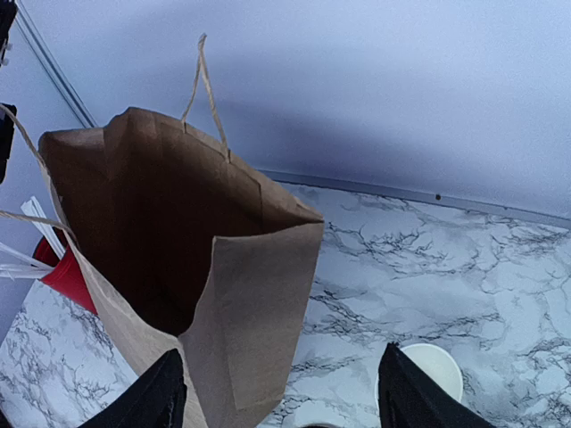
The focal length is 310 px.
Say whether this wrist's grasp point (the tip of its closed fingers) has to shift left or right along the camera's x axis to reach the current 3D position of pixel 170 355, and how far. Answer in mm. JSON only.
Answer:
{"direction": "left", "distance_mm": 35}

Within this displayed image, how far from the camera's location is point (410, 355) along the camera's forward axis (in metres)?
0.26

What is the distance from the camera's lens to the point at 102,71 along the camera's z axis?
1.821 ft

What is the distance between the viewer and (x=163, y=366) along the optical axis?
0.08 metres

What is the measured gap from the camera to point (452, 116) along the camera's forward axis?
1.218 ft

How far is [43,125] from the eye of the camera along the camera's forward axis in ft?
2.00

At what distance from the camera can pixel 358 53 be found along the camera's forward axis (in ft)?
1.17

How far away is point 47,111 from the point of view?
612 millimetres

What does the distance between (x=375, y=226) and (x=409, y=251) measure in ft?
0.23

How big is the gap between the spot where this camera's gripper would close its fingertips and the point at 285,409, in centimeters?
31.9

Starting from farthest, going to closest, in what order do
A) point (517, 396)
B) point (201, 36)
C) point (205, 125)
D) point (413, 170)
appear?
point (205, 125) → point (413, 170) → point (201, 36) → point (517, 396)

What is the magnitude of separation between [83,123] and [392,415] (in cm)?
90.8

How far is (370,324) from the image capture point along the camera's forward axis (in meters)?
0.39

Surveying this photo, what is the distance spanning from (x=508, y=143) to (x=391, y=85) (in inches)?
7.82

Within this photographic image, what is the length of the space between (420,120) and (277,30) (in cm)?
24.0

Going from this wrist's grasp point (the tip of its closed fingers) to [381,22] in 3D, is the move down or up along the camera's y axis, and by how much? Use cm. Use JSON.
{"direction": "up", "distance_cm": 28.1}

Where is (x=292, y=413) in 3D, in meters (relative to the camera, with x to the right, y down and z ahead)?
(0.018, 0.257, 0.335)

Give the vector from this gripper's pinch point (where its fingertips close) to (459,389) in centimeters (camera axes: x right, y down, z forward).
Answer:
(16.9, 11.5, 12.8)

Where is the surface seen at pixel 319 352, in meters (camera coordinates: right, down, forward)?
(0.056, 0.188, 0.379)

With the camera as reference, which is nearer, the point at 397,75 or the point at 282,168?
the point at 397,75

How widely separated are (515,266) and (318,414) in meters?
0.36

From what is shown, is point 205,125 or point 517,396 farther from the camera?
point 205,125

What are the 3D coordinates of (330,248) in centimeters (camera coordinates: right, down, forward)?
(8.2, 5.7, 47.4)

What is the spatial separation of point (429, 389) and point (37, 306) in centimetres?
78.4

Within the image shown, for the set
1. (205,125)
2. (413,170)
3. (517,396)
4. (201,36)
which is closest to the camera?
(517,396)

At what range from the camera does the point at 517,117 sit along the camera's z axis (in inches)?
12.61

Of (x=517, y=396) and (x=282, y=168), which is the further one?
(x=282, y=168)
